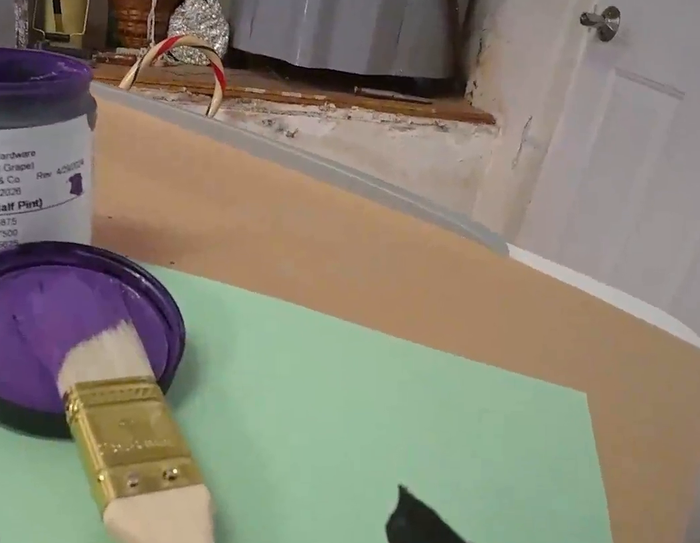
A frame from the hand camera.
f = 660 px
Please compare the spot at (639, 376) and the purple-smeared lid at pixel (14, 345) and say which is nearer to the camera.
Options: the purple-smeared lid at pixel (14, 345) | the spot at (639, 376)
the purple-smeared lid at pixel (14, 345)

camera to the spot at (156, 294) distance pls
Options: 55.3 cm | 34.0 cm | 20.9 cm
20.9 cm

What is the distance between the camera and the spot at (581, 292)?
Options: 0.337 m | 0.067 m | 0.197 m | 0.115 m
0.337 m

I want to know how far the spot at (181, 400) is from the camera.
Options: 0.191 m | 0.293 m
0.191 m

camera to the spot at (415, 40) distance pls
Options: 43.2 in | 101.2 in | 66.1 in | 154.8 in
66.1 in

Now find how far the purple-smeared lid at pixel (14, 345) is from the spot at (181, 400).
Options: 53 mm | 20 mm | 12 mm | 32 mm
53 mm

